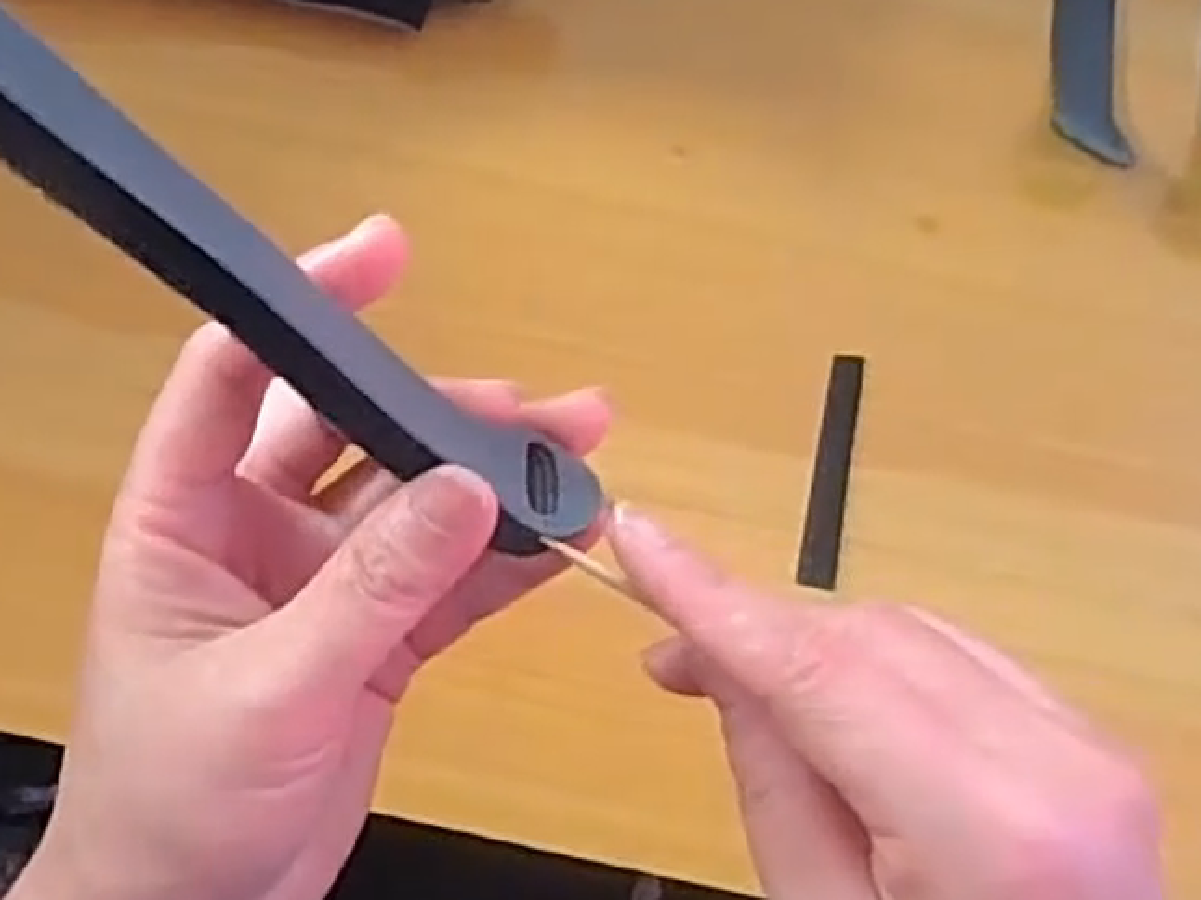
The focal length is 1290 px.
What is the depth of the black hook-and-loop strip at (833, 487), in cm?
38.3
